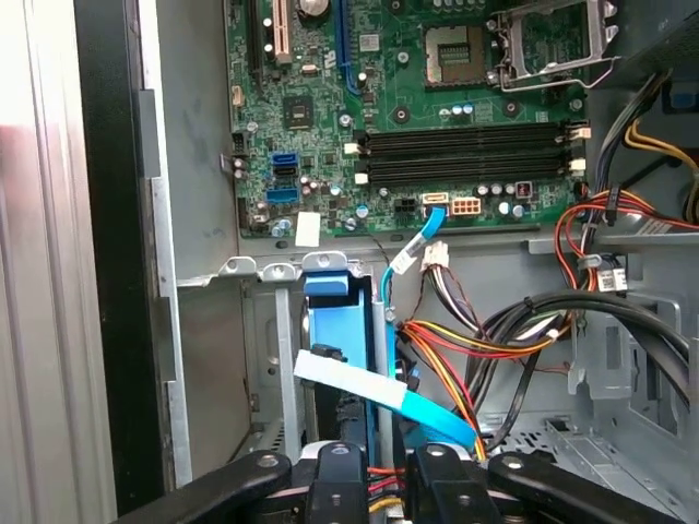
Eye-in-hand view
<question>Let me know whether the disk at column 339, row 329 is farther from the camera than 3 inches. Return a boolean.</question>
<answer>true</answer>
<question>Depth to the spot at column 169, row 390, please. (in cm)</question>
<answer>16.6 centimeters.</answer>
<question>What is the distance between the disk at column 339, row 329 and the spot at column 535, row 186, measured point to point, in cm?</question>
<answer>roughly 20.6 centimeters</answer>
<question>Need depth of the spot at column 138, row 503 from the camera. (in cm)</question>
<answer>The camera is 16.2 centimeters from the spot at column 138, row 503.</answer>
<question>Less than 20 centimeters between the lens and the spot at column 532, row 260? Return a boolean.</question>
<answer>false</answer>
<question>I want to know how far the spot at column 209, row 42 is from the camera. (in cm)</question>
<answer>The camera is 28.2 centimeters from the spot at column 209, row 42.</answer>
